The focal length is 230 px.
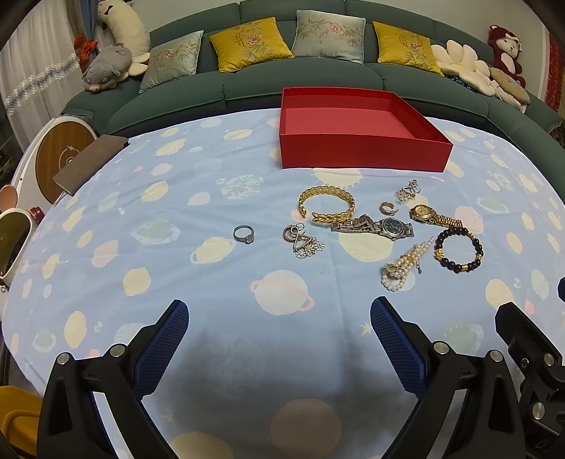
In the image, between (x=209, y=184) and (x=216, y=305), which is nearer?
(x=216, y=305)

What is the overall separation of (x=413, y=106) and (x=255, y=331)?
110.6 cm

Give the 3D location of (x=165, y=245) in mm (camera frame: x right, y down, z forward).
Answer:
(-124, 16, 219)

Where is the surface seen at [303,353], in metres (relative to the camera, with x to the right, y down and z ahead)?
(0.015, 0.087, 0.143)

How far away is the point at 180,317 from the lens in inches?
3.99

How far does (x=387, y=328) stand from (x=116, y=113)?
4.772 ft

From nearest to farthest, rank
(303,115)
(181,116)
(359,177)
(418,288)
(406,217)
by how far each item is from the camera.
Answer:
1. (418,288)
2. (406,217)
3. (359,177)
4. (303,115)
5. (181,116)

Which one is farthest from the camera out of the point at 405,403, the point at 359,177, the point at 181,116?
the point at 181,116

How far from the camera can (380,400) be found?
11.2 cm

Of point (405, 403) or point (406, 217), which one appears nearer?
point (405, 403)

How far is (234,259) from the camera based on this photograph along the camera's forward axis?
0.661 ft

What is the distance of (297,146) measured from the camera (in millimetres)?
260

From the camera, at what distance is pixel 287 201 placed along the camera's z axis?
0.803 feet

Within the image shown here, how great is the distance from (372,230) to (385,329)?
13.2cm

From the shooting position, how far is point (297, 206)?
23.9cm

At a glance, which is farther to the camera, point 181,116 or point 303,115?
point 181,116

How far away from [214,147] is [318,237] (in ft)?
0.823

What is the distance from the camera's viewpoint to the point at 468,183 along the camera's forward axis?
0.820 feet

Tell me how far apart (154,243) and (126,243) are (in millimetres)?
45

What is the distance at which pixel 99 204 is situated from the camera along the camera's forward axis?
294 mm

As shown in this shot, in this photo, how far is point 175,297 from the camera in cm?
17.8

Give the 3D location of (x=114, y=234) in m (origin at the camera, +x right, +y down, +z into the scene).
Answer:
(-0.221, 0.004, 0.239)

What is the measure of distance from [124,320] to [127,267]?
63 millimetres
